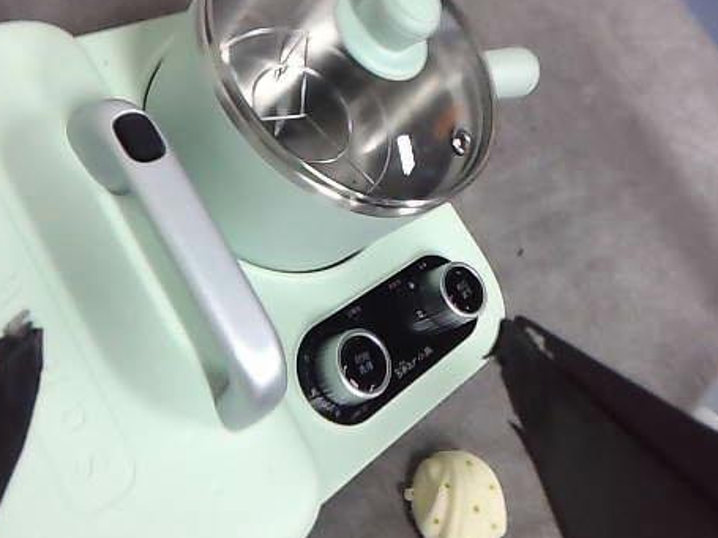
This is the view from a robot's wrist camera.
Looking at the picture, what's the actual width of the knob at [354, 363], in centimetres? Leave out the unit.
3.6

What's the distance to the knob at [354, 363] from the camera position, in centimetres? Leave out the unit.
34.1

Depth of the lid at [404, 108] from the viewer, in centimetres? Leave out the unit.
35.9

